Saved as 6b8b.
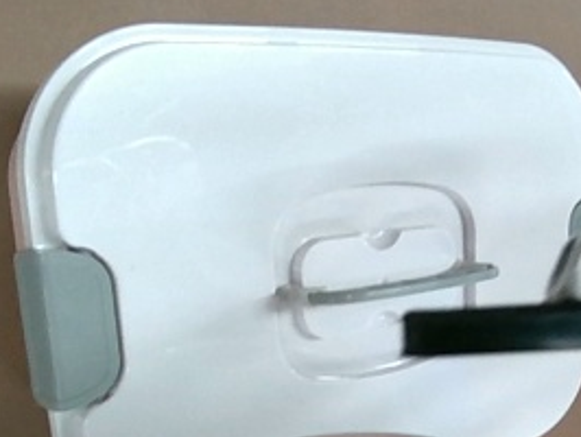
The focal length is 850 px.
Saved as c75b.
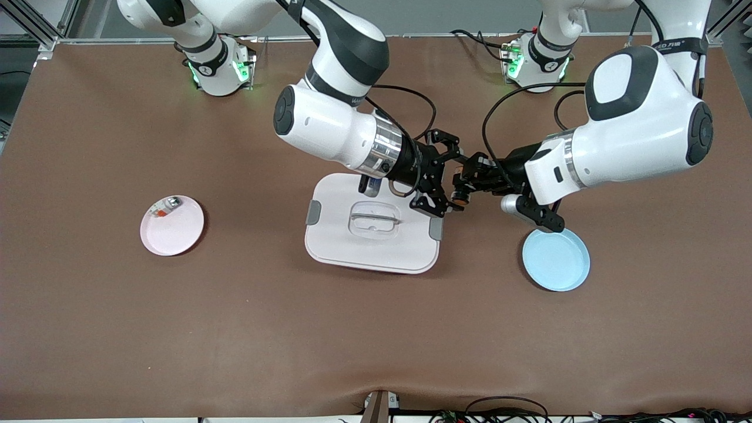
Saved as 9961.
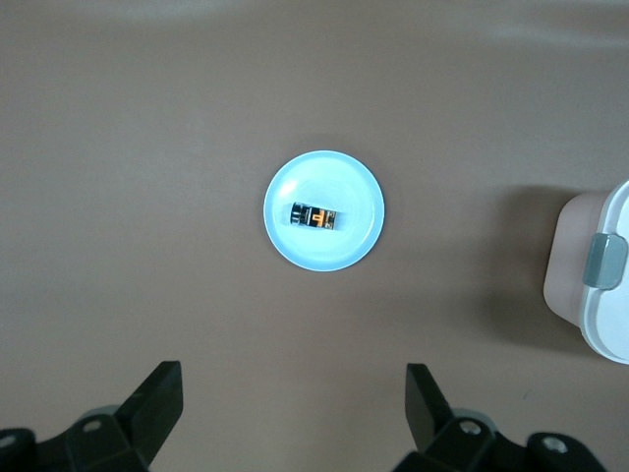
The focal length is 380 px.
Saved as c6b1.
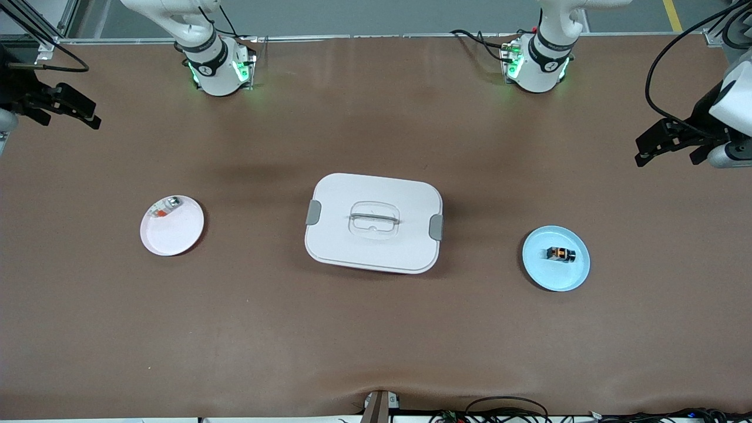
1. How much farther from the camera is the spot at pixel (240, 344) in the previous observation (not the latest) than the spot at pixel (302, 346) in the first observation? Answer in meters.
0.222 m
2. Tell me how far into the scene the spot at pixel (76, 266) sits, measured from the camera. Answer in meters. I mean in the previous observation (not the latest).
0.627 m
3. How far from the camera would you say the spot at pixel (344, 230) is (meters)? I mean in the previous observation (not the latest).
0.603 m
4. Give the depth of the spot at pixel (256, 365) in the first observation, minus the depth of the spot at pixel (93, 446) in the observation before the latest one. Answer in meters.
0.299 m
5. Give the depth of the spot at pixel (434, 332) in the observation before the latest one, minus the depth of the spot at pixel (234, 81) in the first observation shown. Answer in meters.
0.239 m
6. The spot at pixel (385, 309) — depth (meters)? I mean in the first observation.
0.431 m
